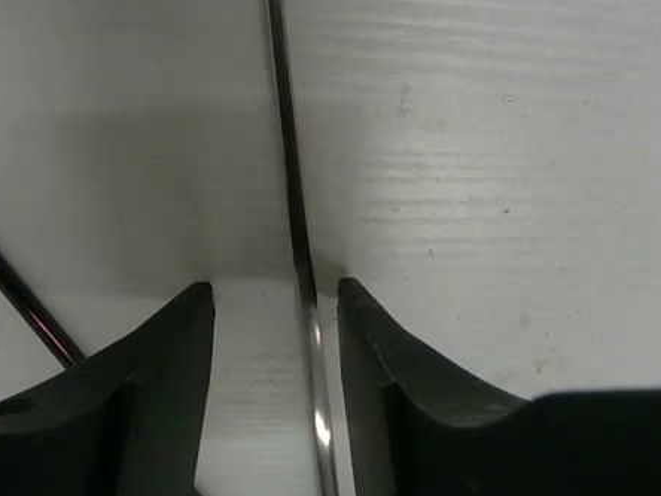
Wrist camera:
Input: I'd like the distance from the camera to the surface at column 581, row 109. Answer in a sentence.
Output: Seen from the camera, the surface at column 581, row 109 lies at a depth of 13.4 cm.
Input: Need depth of the surface at column 363, row 27 from the camera. Answer in a sentence.
Output: The range from the camera to the surface at column 363, row 27 is 11.9 cm.
Input: Roughly how much farther back than the surface at column 168, row 338 is the surface at column 512, row 30? Answer in a sentence.
Output: The additional distance from the camera to the surface at column 512, row 30, beyond the surface at column 168, row 338, is 2.1 cm.
Input: Depth of the surface at column 276, row 248 from the viewer? Answer in a sentence.
Output: Along the camera's viewing axis, the surface at column 276, row 248 is 14.6 cm out.
Input: If I'm looking through this camera, how far away is the surface at column 620, row 60? Answer in a sentence.
Output: In this image, the depth of the surface at column 620, row 60 is roughly 12.8 cm.
Input: In this photo, does the surface at column 618, row 343 lie less than 9 cm from the point the shot was taken from? Yes or no?
Output: no
Input: Could you work out the distance between the surface at column 620, row 60 and the surface at column 168, row 338? Answer in a sentence.
Output: The straight-line distance between the surface at column 620, row 60 and the surface at column 168, row 338 is 11.0 cm.
